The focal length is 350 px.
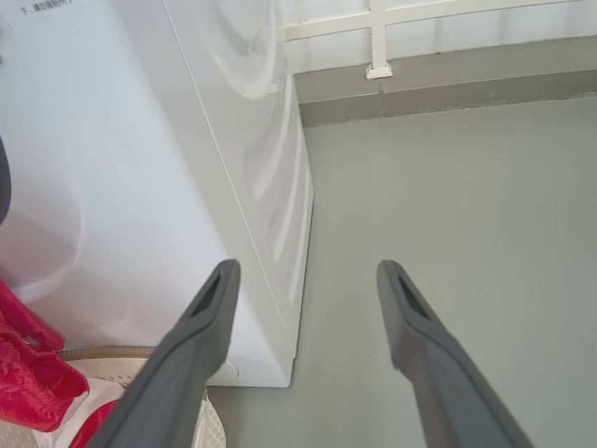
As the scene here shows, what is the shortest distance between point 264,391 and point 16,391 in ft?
0.919

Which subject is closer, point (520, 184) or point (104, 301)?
point (104, 301)

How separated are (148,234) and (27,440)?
1.196 ft

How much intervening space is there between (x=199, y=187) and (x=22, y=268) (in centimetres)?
23.7

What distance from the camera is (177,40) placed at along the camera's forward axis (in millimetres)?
214

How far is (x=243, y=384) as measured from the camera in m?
0.439

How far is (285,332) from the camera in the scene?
43.9 cm

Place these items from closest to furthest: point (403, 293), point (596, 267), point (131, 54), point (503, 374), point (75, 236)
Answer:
1. point (403, 293)
2. point (131, 54)
3. point (75, 236)
4. point (503, 374)
5. point (596, 267)

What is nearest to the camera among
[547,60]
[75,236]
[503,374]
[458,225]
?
[75,236]

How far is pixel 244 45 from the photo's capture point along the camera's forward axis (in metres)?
0.340

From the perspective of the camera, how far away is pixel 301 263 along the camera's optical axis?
0.566 m

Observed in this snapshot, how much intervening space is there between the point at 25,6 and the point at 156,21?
2.47 inches

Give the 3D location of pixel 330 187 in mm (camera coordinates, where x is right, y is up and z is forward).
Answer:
(70, 82, 776)

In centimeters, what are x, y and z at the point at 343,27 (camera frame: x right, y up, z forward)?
(12.0, 52.9, 91.5)

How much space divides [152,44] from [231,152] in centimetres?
11.3

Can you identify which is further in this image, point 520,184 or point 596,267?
point 520,184

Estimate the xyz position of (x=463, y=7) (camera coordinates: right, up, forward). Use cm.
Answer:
(43.1, 56.7, 88.0)

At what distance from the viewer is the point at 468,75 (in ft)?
3.036

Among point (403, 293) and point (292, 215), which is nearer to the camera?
point (403, 293)

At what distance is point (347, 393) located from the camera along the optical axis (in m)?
0.446

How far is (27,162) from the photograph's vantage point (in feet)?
0.818

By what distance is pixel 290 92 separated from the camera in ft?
1.801

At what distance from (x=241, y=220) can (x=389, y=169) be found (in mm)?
549
